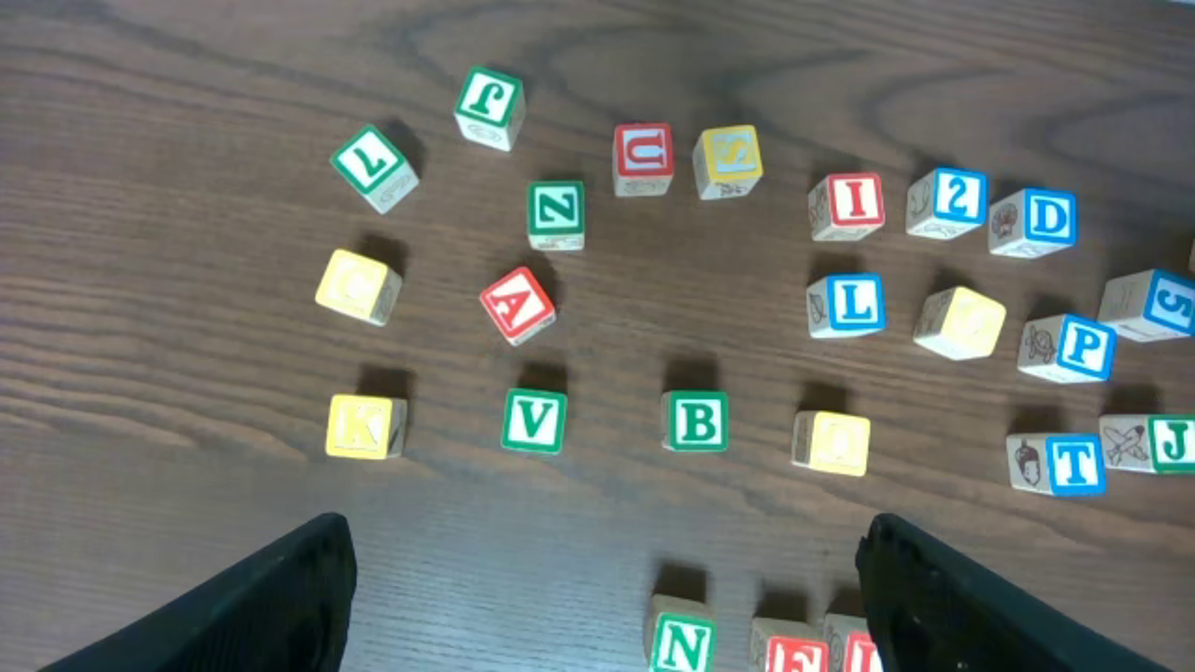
Query: Does the yellow cube at [359, 286] need to move down or up in the image so that it reaches the small wooden cube at [492, 105]?
Result: Up
Query: To get to the small wooden cube at [492, 105], what vertical direction in the photo does the red-lettered cube at [516, 301] need to move in?
Result: Up
Query: Is the red-lettered cube at [516, 301] too wide to be grasped by fingers that can open only to 7 cm?
Result: No
Query: Must the yellow cube at [359, 286] go left or right to be in the horizontal centre of the picture?
Result: Right
